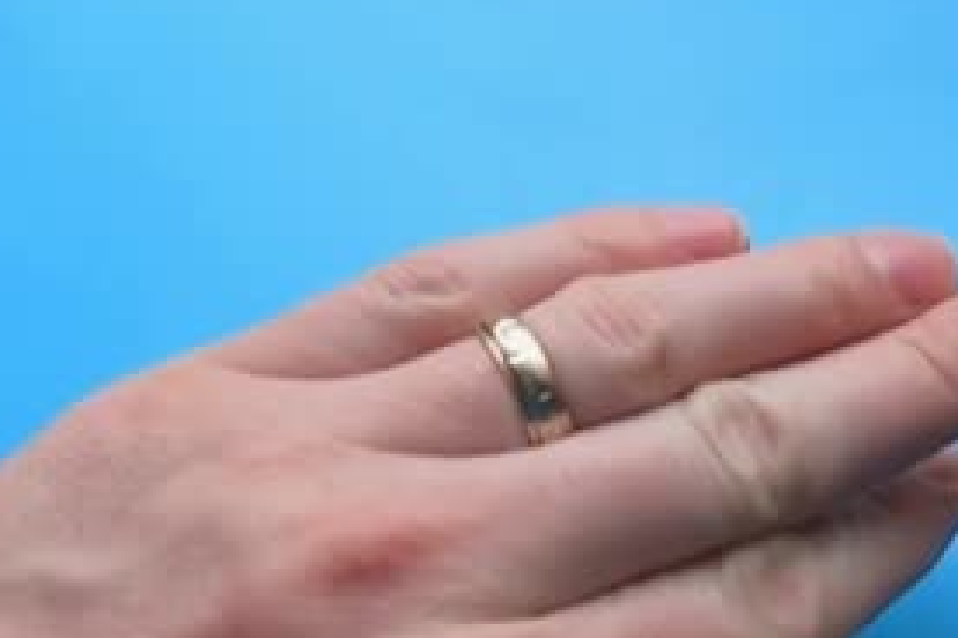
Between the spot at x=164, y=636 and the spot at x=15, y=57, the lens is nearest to the spot at x=164, y=636.
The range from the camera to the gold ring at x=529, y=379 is 331 millimeters.
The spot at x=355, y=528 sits 306 millimeters from the camera.
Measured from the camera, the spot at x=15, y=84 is 427 millimeters away.
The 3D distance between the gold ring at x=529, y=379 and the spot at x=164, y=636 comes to 58 millimeters.
